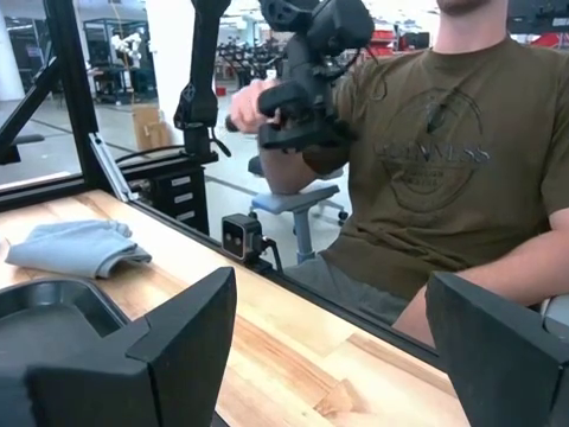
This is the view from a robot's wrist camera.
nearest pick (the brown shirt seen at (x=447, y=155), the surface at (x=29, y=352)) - the surface at (x=29, y=352)
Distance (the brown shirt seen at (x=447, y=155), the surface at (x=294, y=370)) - 39.1 cm
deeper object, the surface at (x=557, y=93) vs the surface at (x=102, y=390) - the surface at (x=557, y=93)
